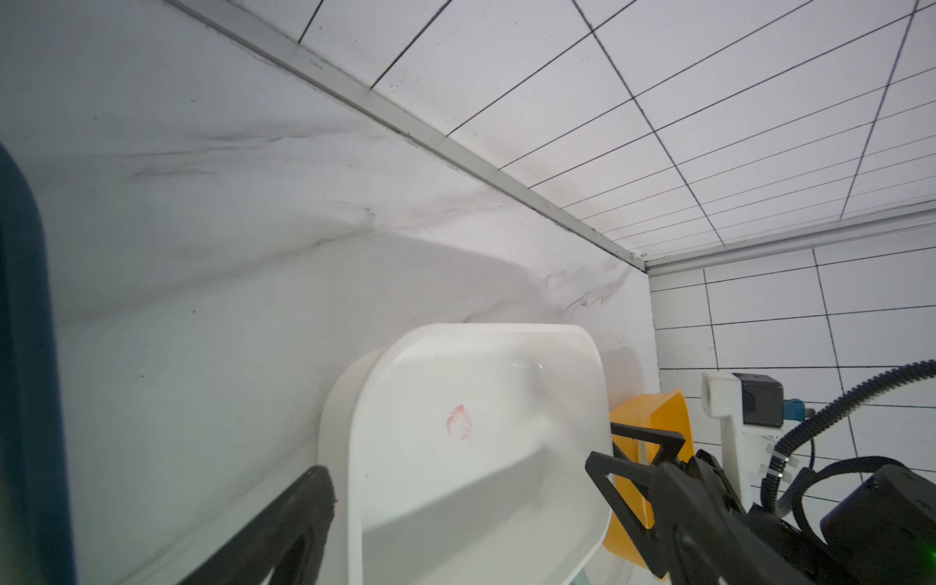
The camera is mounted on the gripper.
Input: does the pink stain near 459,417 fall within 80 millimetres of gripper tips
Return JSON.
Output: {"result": false}
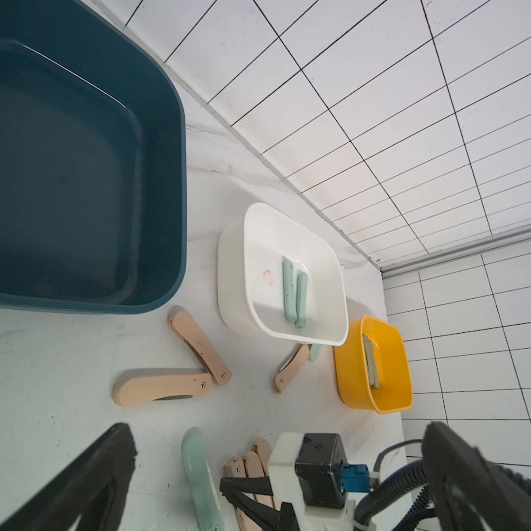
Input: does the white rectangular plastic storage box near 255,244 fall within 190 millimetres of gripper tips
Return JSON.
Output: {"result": false}
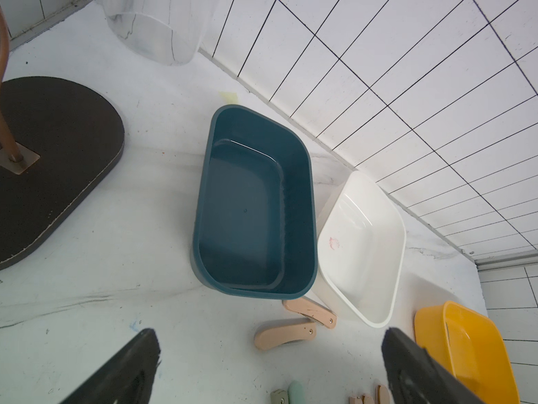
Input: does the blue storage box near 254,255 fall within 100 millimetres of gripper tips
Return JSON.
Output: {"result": false}
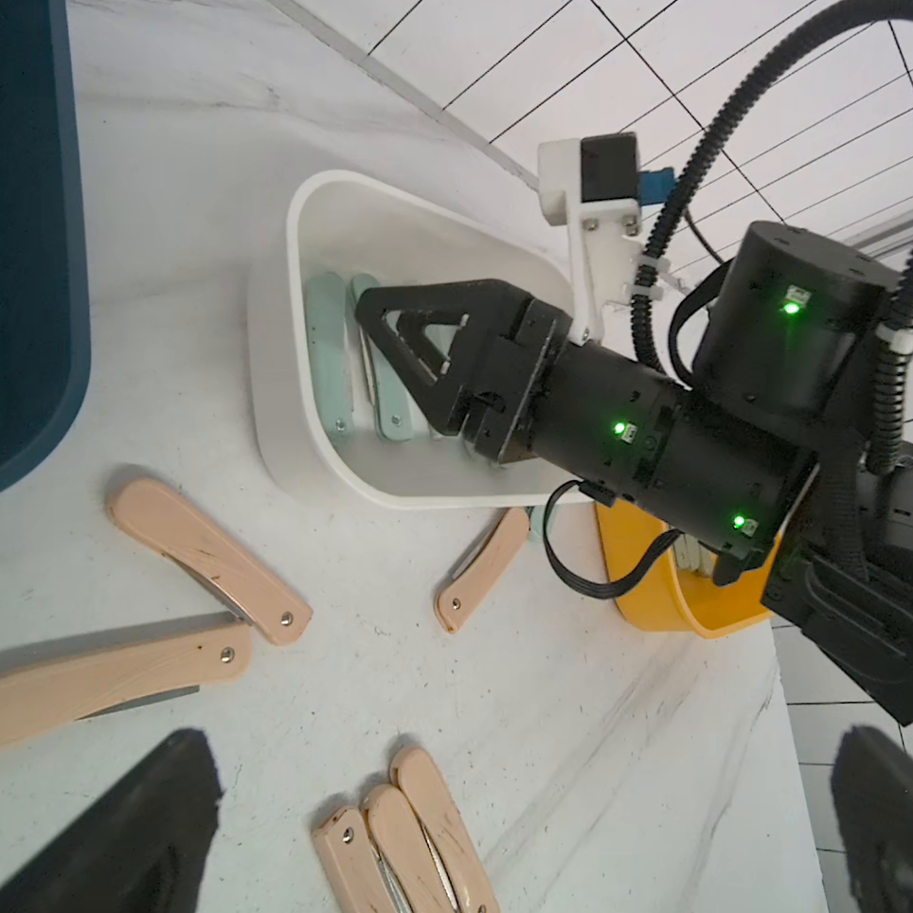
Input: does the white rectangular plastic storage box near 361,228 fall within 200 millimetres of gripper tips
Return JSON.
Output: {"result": false}
